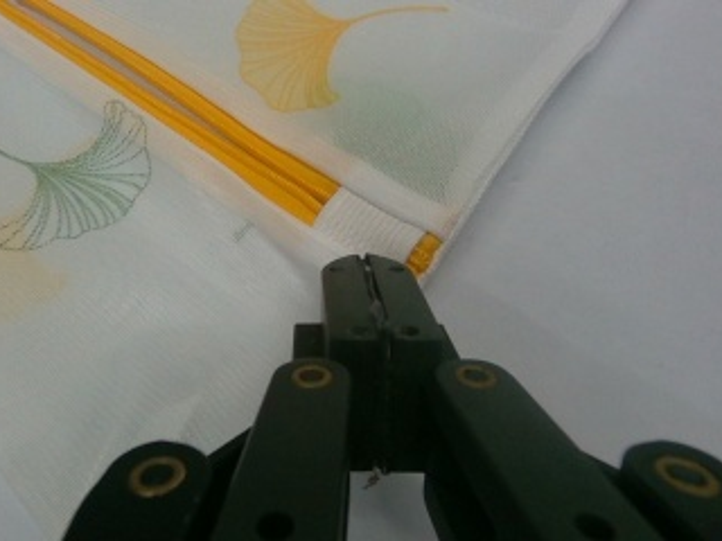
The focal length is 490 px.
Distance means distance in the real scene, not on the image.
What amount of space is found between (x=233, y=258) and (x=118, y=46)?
0.087 metres

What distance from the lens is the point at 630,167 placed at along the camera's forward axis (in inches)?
4.82

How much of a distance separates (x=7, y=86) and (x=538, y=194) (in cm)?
16.6

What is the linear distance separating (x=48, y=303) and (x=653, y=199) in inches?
5.98

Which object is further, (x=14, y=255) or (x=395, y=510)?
(x=14, y=255)

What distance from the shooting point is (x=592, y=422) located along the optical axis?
4.04 inches

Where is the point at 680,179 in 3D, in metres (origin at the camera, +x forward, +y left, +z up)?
(0.121, -0.074, 0.021)

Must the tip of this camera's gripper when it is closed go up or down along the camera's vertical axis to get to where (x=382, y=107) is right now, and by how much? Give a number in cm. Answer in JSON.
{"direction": "up", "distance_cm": 5.0}

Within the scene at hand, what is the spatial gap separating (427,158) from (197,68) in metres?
0.075

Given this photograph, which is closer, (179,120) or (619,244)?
(619,244)

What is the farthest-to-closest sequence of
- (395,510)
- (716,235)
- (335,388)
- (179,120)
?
(179,120)
(716,235)
(395,510)
(335,388)

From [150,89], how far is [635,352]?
144 millimetres

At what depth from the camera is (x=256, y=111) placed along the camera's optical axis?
13.4cm

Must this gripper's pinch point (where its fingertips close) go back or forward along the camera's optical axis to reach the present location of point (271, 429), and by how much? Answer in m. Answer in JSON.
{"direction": "back", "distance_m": 0.055}

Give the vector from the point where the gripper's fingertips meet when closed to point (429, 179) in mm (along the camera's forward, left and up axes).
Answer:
(10, -17, 29)

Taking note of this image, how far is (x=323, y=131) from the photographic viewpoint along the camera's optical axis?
0.130 meters

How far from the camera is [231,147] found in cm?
13.1

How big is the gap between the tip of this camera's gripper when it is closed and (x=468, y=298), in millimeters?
24

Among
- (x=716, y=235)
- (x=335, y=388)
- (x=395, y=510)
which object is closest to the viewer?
(x=335, y=388)

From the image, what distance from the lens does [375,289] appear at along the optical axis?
84 millimetres

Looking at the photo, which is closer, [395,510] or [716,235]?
[395,510]

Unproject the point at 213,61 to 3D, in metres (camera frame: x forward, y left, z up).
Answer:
(0.143, 0.044, 0.062)

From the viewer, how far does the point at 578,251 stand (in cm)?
11.6

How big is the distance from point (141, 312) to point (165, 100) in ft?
0.210

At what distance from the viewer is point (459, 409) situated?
6.2cm

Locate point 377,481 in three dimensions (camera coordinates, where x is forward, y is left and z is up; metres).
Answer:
(0.091, -0.003, -0.039)

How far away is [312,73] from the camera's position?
0.137 meters
